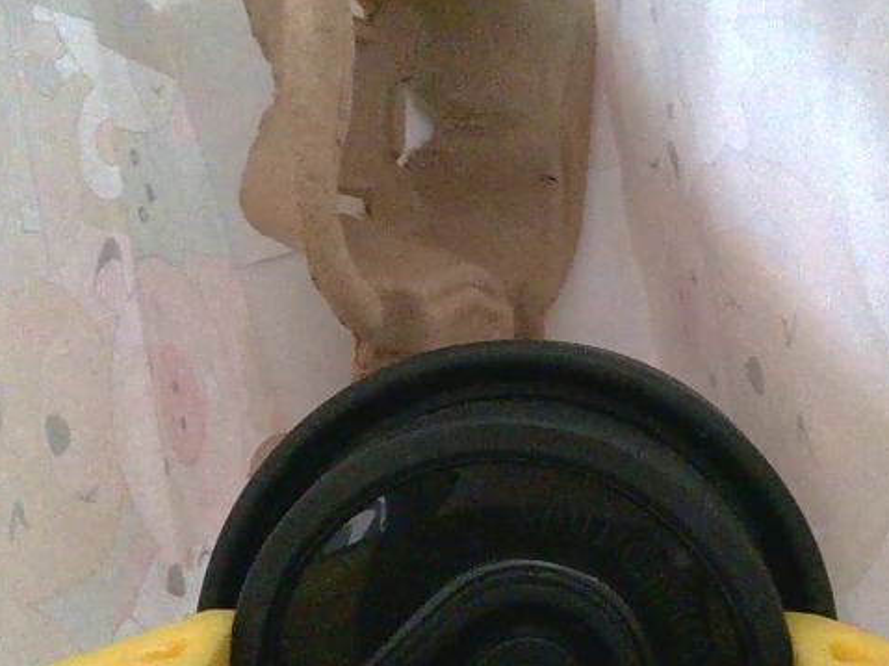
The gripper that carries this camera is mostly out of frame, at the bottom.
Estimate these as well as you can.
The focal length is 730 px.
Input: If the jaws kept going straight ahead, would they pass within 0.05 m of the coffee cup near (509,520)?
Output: yes
